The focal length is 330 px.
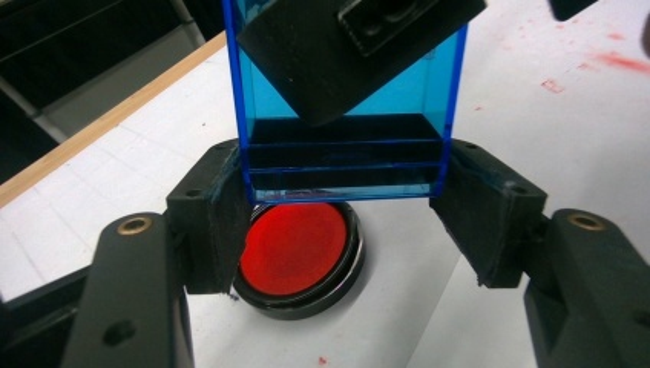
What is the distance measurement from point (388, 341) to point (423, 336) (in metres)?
0.014

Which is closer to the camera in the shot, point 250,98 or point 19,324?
point 19,324

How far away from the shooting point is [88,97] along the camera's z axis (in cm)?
136.0

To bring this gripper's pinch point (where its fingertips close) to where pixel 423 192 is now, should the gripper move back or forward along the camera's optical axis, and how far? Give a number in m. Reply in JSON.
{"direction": "back", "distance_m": 0.019}

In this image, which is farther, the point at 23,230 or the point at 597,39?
the point at 23,230

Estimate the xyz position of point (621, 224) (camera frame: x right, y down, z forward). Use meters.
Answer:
(0.127, 0.017, 0.141)

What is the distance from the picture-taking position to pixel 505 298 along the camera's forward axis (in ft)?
0.440

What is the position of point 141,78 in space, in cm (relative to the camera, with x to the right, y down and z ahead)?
(-82.9, -47.7, 149.4)

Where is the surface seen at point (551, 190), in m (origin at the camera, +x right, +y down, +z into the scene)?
(0.109, 0.003, 0.160)

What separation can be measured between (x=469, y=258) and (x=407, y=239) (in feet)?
0.251

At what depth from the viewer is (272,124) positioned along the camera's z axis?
0.084m

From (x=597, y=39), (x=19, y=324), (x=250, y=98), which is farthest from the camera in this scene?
(x=597, y=39)

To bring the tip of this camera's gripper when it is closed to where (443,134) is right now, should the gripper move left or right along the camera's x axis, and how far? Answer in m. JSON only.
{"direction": "right", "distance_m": 0.025}

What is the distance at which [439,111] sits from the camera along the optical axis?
83mm

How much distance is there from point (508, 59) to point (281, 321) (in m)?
0.232

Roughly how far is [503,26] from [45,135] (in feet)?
5.345

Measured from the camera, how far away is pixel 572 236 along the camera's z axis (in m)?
0.066

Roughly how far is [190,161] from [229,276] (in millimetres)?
196

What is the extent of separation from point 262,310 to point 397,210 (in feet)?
0.273

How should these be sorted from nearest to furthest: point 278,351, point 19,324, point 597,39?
point 19,324, point 278,351, point 597,39

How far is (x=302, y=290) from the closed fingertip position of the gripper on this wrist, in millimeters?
65

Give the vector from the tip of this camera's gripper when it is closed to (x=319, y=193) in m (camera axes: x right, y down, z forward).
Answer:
(-0.006, 0.007, -0.021)

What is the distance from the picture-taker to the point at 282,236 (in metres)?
0.169

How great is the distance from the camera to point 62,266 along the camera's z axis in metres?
0.216

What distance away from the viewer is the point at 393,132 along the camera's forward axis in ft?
0.274

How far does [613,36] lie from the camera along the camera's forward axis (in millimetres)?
224

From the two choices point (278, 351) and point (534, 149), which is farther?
point (534, 149)
